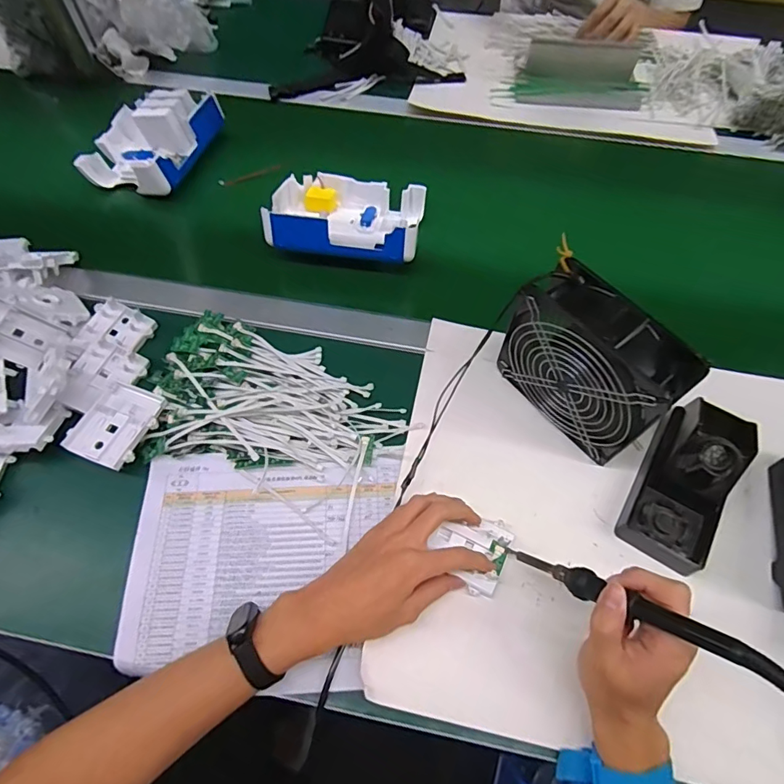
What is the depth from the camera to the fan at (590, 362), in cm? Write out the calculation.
Opposite edges: (523, 287), (662, 415)
Physical size across the line of sight ~ 18.0 cm
Size in pixels = sqrt((662 - 523)**2 + (415 - 287)**2) = 189 px
Focal length ~ 480 px
Distance = focal length * physical size / size in pixels = 480 * 18.0 / 189 = 45.7 cm
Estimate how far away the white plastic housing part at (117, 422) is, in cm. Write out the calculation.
Opposite edges: (137, 386), (90, 461)
Physical size across the line of sight ~ 8.9 cm
Size in pixels = sqrt((137 - 90)**2 + (461 - 386)**2) = 89 px
Distance = focal length * physical size / size in pixels = 480 * 8.9 / 89 = 48.0 cm
